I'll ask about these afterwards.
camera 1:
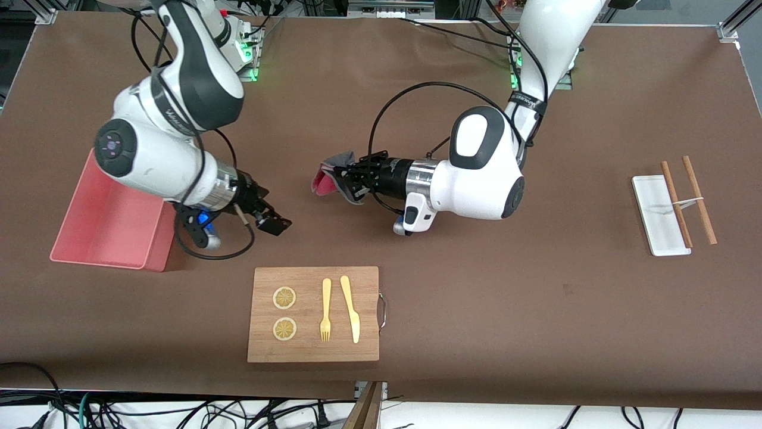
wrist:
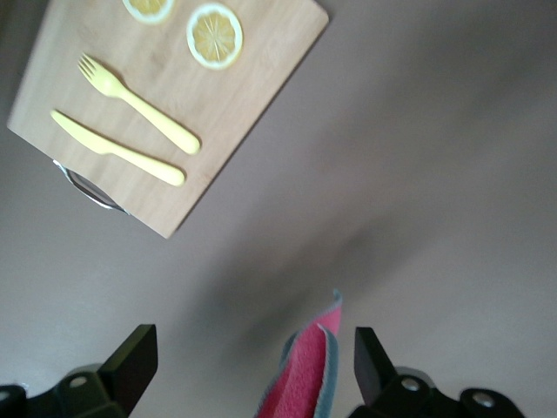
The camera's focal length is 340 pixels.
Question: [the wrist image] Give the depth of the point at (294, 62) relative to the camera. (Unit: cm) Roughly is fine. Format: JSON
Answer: {"value_cm": 35}

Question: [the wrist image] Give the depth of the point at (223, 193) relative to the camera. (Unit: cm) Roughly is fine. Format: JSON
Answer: {"value_cm": 43}

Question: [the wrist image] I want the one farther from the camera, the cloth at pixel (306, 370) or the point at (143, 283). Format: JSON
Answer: {"value": "point at (143, 283)"}

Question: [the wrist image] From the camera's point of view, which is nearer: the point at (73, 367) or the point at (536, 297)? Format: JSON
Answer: {"value": "point at (536, 297)"}

